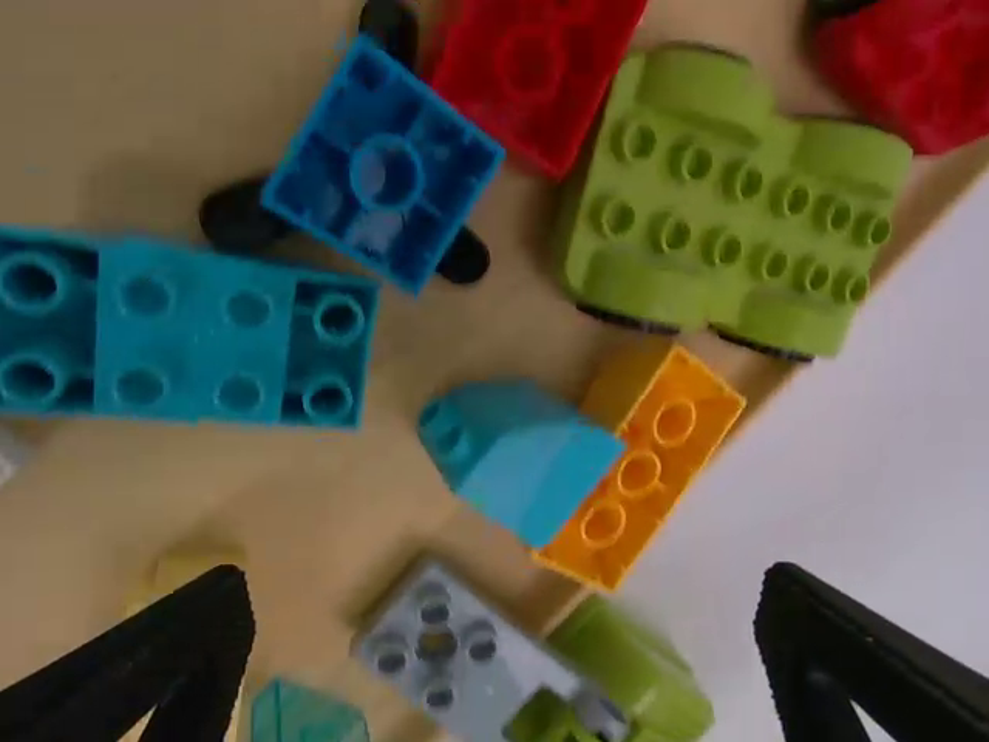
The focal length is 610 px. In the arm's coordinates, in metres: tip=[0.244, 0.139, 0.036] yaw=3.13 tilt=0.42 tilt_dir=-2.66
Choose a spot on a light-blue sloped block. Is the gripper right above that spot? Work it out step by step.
Light-blue sloped block: at (526, 455)
Where the gripper would land: (434, 478)
Offset right in the picture ~ 0.019 m
Offset up in the picture ~ 0.006 m
Picture right, in the arm's axes = (cos(yaw), sin(yaw)) = (cos(3.13), sin(3.13)) = (-1.000, 0.012)
Picture up, in the arm's axes = (-sin(yaw), cos(yaw)) = (-0.012, -1.000)
Move = offset right * picture right + offset up * picture up = 0.019 * (-1.000, 0.012) + 0.006 * (-0.012, -1.000) = (-0.019, -0.006) m
New position = tip + move = (0.244, 0.139) + (-0.019, -0.006) = (0.225, 0.133) m
Length of the move = sqrt((-0.019)**2 + (-0.006)**2) = 0.01992 m
Lined up (within 0.02 m)? 0.01992 < 0.02, so yes
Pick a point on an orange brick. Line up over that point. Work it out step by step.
Orange brick: at (665, 449)
Where the gripper would land: (434, 478)
Offset right in the picture ~ 0.065 m
Offset up in the picture ~ -0.004 m
Picture right, in the arm's axes = (cos(yaw), sin(yaw)) = (cos(3.13), sin(3.13)) = (-1.000, 0.012)
Picture up, in the arm's axes = (-sin(yaw), cos(yaw)) = (-0.012, -1.000)
Move = offset right * picture right + offset up * picture up = 0.065 * (-1.000, 0.012) + (-0.004) * (-0.012, -1.000) = (-0.065, 0.005) m
New position = tip + move = (0.244, 0.139) + (-0.065, 0.005) = (0.179, 0.144) m
Length of the move = sqrt((-0.065)**2 + 0.005**2) = 0.065 m
Lined up to begin with (within 0.02 m)? 0.065 >= 0.02, so no
